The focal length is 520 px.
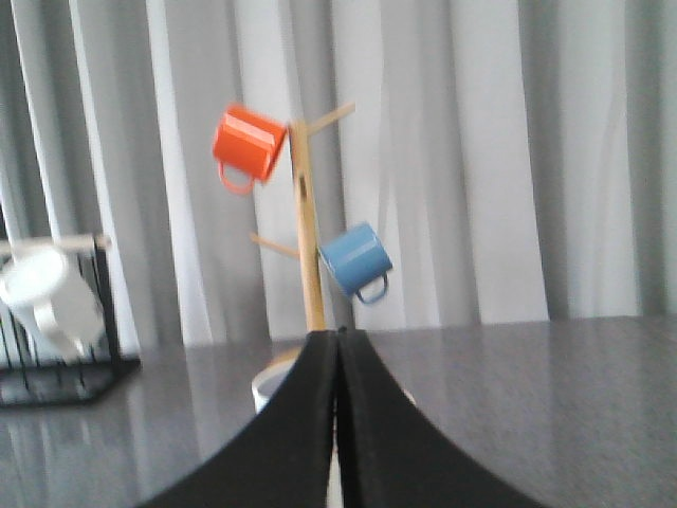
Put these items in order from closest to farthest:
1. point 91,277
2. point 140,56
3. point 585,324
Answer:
point 91,277
point 585,324
point 140,56

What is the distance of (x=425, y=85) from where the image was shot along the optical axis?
73.6 cm

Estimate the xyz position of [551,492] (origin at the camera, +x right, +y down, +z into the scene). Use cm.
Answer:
(15.2, 17.6, 36.9)

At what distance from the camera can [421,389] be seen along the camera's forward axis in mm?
557

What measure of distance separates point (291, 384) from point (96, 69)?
80.2cm

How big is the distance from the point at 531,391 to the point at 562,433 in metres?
0.087

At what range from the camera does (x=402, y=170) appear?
737 millimetres

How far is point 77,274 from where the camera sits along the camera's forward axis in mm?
599

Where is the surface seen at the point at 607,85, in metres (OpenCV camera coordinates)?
(0.357, -0.205, 0.689)

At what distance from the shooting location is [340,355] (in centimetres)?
9.9

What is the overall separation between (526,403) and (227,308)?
0.479 meters

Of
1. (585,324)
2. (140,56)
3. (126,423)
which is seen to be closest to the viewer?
(126,423)

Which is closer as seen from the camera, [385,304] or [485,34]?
[485,34]

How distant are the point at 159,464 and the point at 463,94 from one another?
0.581 meters

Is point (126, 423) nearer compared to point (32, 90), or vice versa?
point (126, 423)

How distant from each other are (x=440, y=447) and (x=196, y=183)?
2.466ft

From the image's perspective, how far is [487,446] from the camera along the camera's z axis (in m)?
0.437

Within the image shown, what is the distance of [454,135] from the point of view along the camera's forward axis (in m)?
0.753

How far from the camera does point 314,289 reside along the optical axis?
62.1 centimetres

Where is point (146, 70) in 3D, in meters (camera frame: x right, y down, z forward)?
(-0.280, -0.255, 0.780)

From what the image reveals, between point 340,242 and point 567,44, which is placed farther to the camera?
point 567,44

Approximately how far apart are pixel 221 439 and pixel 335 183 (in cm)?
41.5

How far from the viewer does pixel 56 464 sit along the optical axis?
46.7 cm
